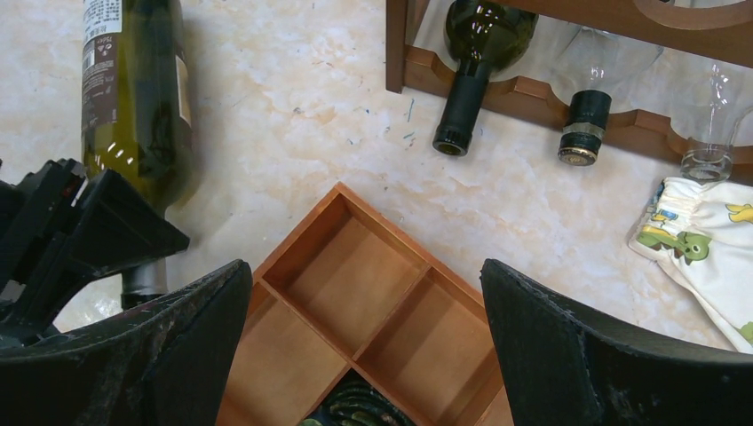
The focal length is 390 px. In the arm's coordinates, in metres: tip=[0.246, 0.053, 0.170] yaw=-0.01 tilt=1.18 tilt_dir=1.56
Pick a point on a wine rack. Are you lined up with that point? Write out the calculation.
Wine rack: at (709, 33)
Where the gripper would land if lowered straight down: (370, 304)
Gap right in the picture ≈ 0.188 m
Gap up in the picture ≈ 0.135 m
Picture right, in the arm's axes = (cos(yaw), sin(yaw)) = (cos(-0.01), sin(-0.01)) = (1.000, -0.010)
Picture up, in the arm's axes = (-sin(yaw), cos(yaw)) = (0.010, 1.000)
Move = gap right × picture right + gap up × picture up = 0.188 × (1.000, -0.010) + 0.135 × (0.010, 1.000) = (0.189, 0.133) m
New position = tip + move = (0.246, 0.053) + (0.189, 0.133) = (0.435, 0.186) m
Length of the move = √(0.189² + 0.133²) = 0.231 m
Lined up (within 0.02 m)? 0.231 ≥ 0.02, so no
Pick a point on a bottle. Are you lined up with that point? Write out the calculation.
Bottle: at (134, 93)
Where the gripper would land if lowered straight down: (370, 304)
Gap right in the picture ≈ -0.170 m
Gap up in the picture ≈ 0.140 m
Picture right, in the arm's axes = (cos(yaw), sin(yaw)) = (cos(-0.01), sin(-0.01)) = (1.000, -0.010)
Picture up, in the arm's axes = (-sin(yaw), cos(yaw)) = (0.010, 1.000)
Move = gap right × picture right + gap up × picture up = -0.170 × (1.000, -0.010) + 0.140 × (0.010, 1.000) = (-0.169, 0.142) m
New position = tip + move = (0.246, 0.053) + (-0.169, 0.142) = (0.077, 0.195) m
Length of the move = √((-0.169)² + 0.142²) = 0.221 m
Lined up (within 0.02 m)? 0.221 ≥ 0.02, so no
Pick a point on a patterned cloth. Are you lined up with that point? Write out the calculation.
Patterned cloth: at (693, 232)
Where the gripper would land if lowered straight down: (370, 304)
Gap right in the picture ≈ 0.245 m
Gap up in the picture ≈ 0.050 m
Picture right, in the arm's axes = (cos(yaw), sin(yaw)) = (cos(-0.01), sin(-0.01)) = (1.000, -0.010)
Picture up, in the arm's axes = (-sin(yaw), cos(yaw)) = (0.010, 1.000)
Move = gap right × picture right + gap up × picture up = 0.245 × (1.000, -0.010) + 0.050 × (0.010, 1.000) = (0.245, 0.048) m
New position = tip + move = (0.246, 0.053) + (0.245, 0.048) = (0.491, 0.101) m
Length of the move = √(0.245² + 0.048²) = 0.250 m
Lined up (within 0.02 m)? 0.250 ≥ 0.02, so no
